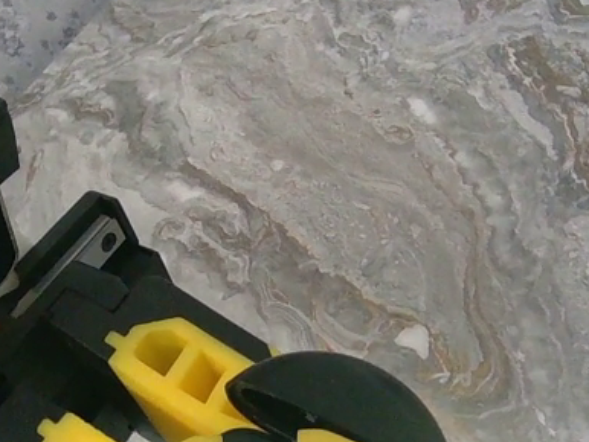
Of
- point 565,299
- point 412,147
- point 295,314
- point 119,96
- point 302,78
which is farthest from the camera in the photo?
point 119,96

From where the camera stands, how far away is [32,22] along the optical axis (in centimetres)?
67.2

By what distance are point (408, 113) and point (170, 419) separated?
358mm

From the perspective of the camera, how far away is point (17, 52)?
67.3cm

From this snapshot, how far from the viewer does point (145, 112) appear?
55.3 centimetres

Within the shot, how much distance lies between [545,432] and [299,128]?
10.90 inches

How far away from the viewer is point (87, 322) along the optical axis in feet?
0.459

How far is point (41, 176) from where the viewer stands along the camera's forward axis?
554 mm

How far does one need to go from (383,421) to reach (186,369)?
0.156 feet

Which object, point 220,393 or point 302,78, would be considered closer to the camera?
point 220,393

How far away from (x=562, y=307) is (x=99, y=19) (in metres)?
0.572

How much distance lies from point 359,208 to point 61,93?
14.77 inches

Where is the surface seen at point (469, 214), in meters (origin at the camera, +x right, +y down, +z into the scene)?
(0.111, -0.004, 0.388)

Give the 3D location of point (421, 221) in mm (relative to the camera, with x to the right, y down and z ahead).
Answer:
(83, 1, 396)

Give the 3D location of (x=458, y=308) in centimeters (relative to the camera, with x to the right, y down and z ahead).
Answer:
(9.6, 5.2, 35.7)

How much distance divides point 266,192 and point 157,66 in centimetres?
21.9

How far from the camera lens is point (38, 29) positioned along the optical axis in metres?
0.682

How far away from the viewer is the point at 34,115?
614 mm

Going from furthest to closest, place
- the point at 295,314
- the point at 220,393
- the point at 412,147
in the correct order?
the point at 412,147 → the point at 295,314 → the point at 220,393

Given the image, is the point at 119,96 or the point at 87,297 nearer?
the point at 87,297

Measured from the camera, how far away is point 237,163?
0.479 metres

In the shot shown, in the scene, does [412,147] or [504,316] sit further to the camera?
[412,147]

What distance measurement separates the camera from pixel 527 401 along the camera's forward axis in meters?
0.317
